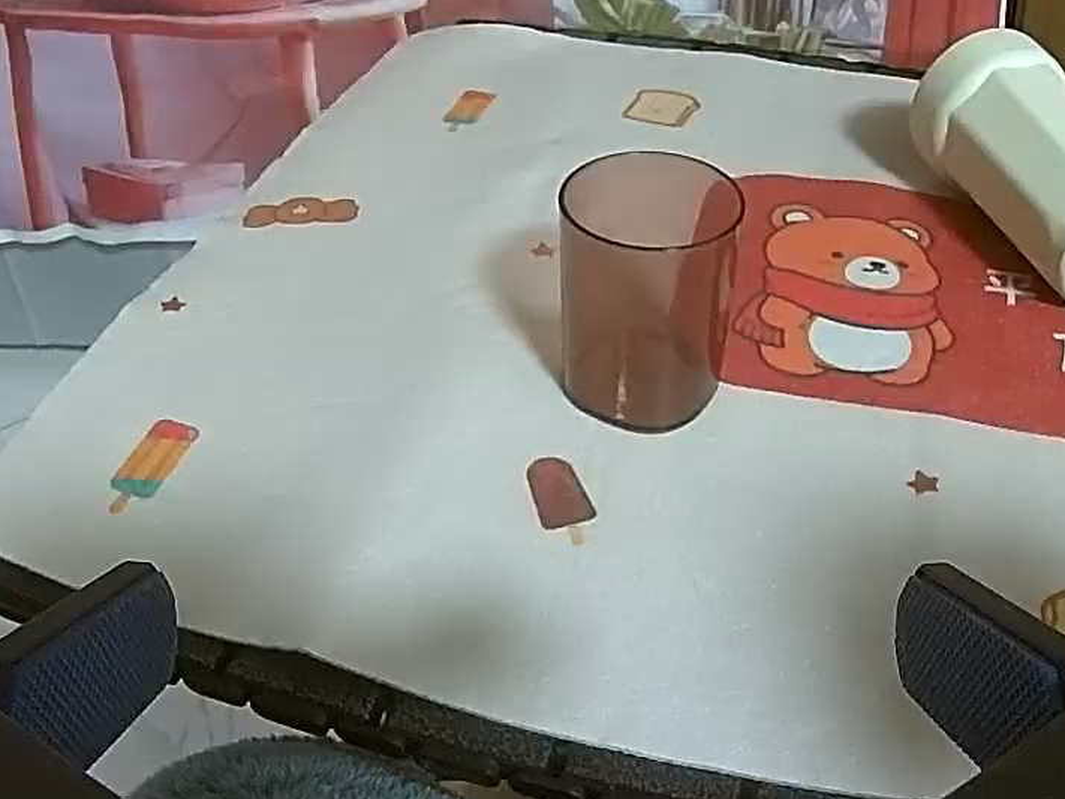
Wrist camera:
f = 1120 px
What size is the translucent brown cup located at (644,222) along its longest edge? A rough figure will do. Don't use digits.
one hundred nine millimetres

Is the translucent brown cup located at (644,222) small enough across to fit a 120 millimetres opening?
yes

